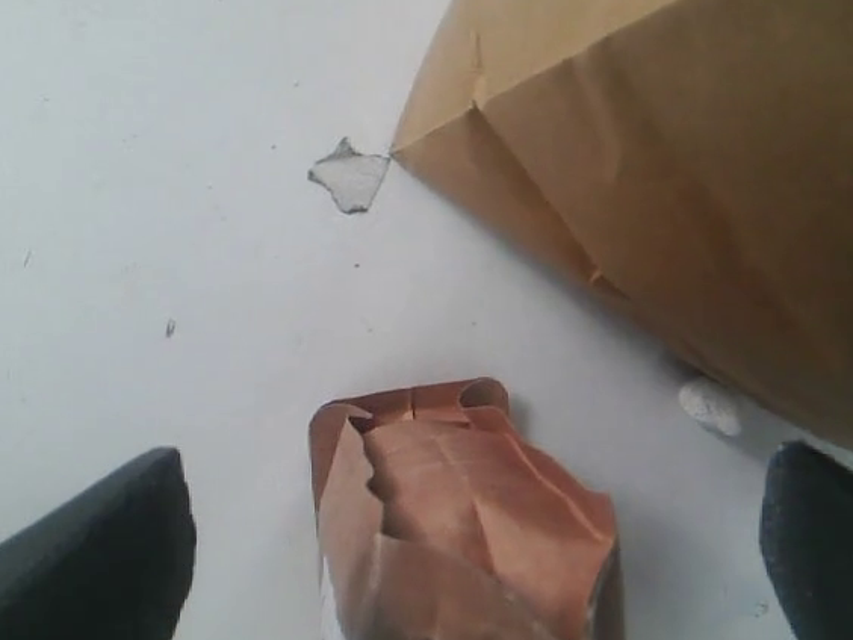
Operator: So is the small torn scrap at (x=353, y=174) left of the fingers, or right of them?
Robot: left
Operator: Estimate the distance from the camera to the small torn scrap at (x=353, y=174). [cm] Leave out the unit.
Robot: 22.9
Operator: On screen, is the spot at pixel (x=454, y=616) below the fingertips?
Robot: yes
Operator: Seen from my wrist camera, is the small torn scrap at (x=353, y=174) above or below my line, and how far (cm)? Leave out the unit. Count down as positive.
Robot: -2.7
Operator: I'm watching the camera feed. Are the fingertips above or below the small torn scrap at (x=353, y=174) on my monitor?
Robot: below
